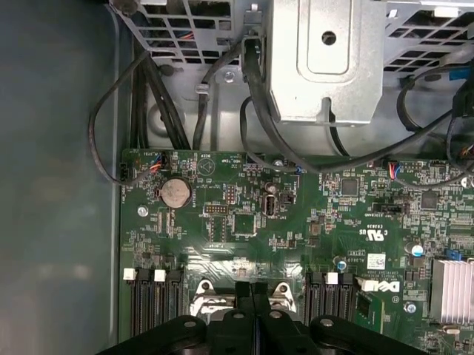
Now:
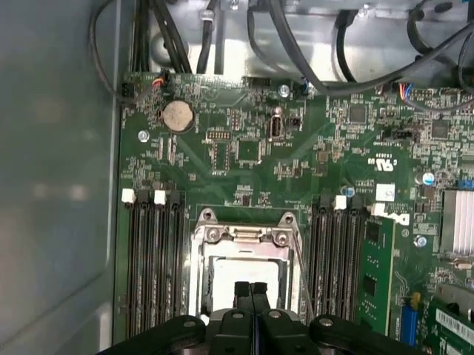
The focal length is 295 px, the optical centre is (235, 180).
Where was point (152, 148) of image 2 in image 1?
[151, 222]
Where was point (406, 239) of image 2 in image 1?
[396, 305]
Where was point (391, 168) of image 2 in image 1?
[382, 238]
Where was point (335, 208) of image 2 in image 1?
[327, 282]
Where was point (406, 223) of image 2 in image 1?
[397, 290]
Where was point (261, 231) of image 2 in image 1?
hidden
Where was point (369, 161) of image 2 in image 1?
[361, 232]
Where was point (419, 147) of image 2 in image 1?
[409, 218]
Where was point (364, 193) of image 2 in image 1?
[356, 262]
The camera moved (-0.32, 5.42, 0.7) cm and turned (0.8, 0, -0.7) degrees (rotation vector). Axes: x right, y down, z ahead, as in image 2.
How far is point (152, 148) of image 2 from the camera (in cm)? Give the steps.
Match in image 1: (151, 222)
Lens distortion: small
With the camera's turn undone = (151, 222) rotated by (-0.8, 0, 0.7) degrees = (150, 225)
Parallax in y = 225 − 148 = 77 px
Pixels from centre = 225 − 180 = 45 px
Depth = (focal length × move down − pixels from centre × move ahead) / parallax = (295 × 5.42 − 45 × 0.7) / 77 = (1598.9 − 31.5) / 77 = 1567.4 / 77 = 20.4 cm
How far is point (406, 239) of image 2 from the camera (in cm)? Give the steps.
Match in image 1: (396, 305)
Lens distortion: small
With the camera's turn undone = (396, 305) rotated by (-0.8, 0, 0.7) degrees = (395, 312)
Parallax in y = 312 − 239 = 73 px
Pixels from centre = 312 − 180 = 132 px
Depth = (focal length × move down − pixels from centre × move ahead) / parallax = (295 × 5.42 − 132 × 0.7) / 73 = (1598.9 − 92.4) / 73 = 1506.5 / 73 = 20.6 cm
